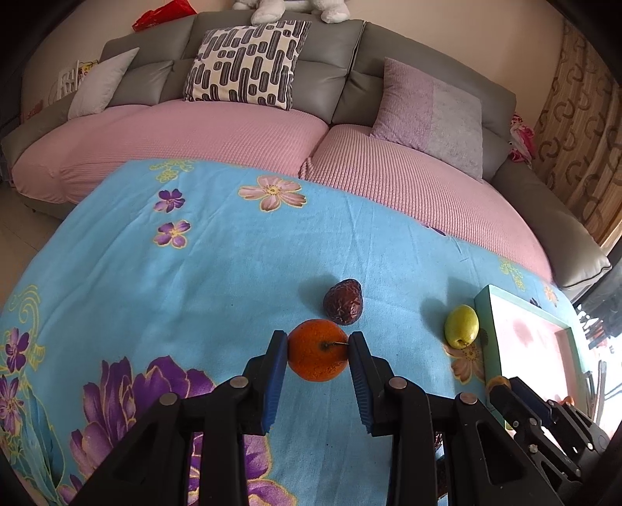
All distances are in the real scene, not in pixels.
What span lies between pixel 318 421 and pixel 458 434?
119mm

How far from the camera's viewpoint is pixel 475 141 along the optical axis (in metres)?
0.560

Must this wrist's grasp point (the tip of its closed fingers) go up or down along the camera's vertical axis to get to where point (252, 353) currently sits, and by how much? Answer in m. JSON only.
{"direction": "down", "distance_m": 0.025}

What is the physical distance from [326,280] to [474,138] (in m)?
0.752

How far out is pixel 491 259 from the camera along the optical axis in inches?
13.41

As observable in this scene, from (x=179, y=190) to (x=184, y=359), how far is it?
0.221 meters

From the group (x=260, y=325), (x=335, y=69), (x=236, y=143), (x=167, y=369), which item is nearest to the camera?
(x=167, y=369)

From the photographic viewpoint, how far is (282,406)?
0.150m

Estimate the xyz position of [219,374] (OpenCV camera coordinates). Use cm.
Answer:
(-6.9, 7.2, 15.2)

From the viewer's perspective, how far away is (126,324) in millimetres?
149

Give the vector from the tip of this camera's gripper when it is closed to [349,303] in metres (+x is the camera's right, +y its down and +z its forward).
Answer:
(0.028, -0.012, 0.061)

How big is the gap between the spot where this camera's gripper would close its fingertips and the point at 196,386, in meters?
0.095

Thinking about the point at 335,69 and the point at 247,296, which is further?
the point at 335,69

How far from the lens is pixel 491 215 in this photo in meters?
0.454

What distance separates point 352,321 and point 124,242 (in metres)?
0.246

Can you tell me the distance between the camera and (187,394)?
5.30 inches

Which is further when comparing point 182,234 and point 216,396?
point 182,234

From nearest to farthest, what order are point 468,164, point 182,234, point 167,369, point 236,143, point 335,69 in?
point 167,369 → point 182,234 → point 236,143 → point 468,164 → point 335,69

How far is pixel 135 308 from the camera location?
0.525 ft

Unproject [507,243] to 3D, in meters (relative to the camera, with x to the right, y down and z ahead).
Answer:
(0.434, -0.070, 0.409)

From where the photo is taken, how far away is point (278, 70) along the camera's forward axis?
1.765 feet

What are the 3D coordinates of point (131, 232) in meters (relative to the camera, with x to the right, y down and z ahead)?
(-0.203, -0.047, 0.203)

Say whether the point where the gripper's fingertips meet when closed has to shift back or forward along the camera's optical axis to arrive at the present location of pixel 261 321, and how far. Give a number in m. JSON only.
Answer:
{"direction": "forward", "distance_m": 0.058}

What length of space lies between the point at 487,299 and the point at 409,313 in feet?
0.369

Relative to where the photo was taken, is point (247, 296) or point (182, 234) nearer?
point (247, 296)

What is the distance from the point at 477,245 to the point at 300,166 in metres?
0.374

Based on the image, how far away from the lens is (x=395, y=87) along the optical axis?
0.559 meters
